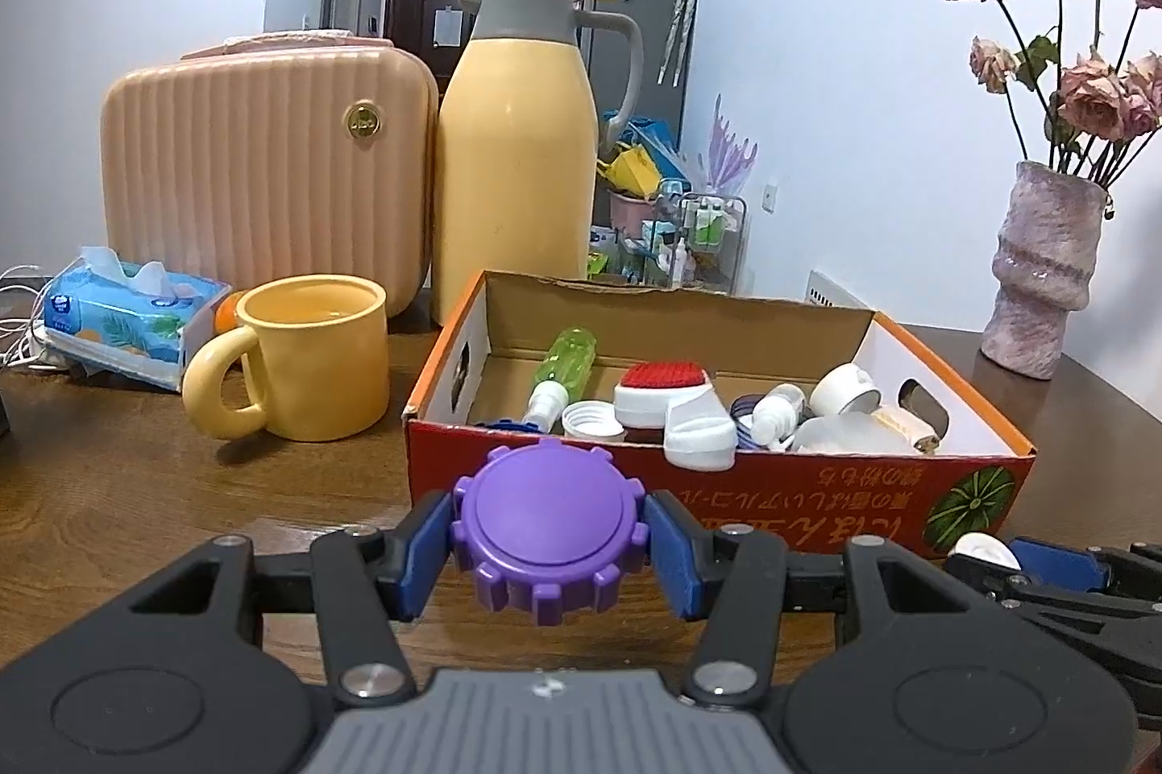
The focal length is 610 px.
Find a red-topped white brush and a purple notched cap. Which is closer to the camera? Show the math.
Red-topped white brush: pixel (663, 388), depth ≈ 30.5 cm
Purple notched cap: pixel (546, 533), depth ≈ 13.1 cm
Depths: 13.1 < 30.5
Closer to the camera: purple notched cap
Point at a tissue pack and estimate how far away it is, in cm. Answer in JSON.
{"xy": [127, 316], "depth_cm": 34.4}
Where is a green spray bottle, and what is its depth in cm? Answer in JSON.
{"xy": [566, 364], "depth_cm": 40.4}
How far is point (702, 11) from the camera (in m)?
2.466
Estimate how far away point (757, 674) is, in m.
0.061
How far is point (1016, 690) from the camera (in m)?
0.046
